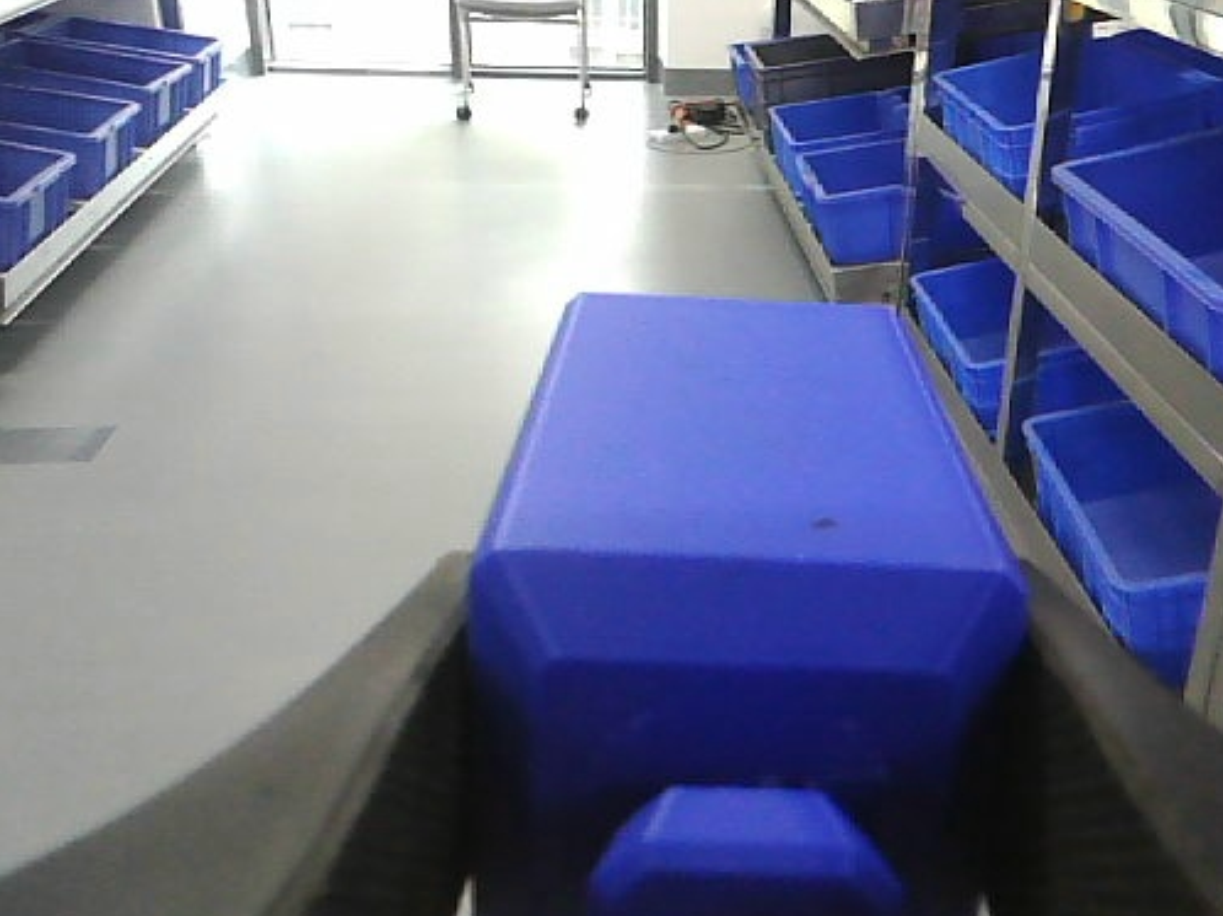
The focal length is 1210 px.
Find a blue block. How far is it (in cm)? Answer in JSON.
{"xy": [745, 504], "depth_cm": 10.8}
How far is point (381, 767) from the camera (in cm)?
8.1
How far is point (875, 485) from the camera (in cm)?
11.2
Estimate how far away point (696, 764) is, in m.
0.097
